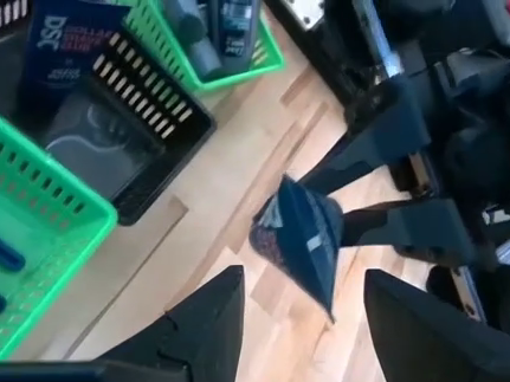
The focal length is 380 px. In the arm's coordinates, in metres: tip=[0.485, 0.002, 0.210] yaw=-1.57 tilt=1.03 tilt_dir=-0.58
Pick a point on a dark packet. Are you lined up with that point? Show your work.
Dark packet: pixel (60, 47)
Where the gripper would land if it went straight down: (83, 345)
Gap right in the picture ≈ -0.067 m
Gap up in the picture ≈ 0.142 m
Picture right, in the arm's axes = (cos(yaw), sin(yaw)) = (cos(-1.57), sin(-1.57)) = (0.001, -1.000)
Picture up, in the arm's axes = (-sin(yaw), cos(yaw)) = (1.000, 0.001)
Move = gap right × picture right + gap up × picture up = -0.067 × (0.001, -1.000) + 0.142 × (1.000, 0.001) = (0.142, 0.067) m
Target = tip + move = (0.485, 0.002) + (0.142, 0.067) = (0.627, 0.069) m
Distance to move = √(0.142² + 0.067²) = 0.157 m
Lined up (within 0.02 m)? 0.157 ≥ 0.02, so no
